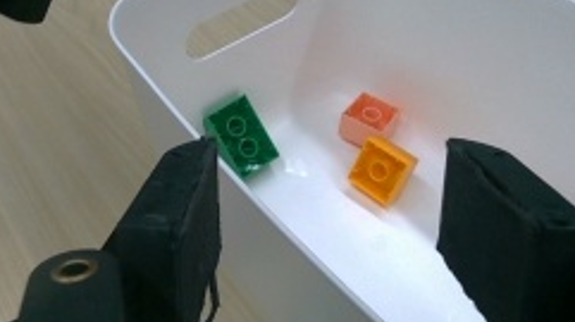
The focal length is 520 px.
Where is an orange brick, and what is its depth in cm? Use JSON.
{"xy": [382, 170], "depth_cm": 33.0}
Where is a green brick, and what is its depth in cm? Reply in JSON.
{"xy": [244, 134], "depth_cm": 33.9}
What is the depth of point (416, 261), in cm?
31.3
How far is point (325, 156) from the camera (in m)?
0.36
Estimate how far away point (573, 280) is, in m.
0.07
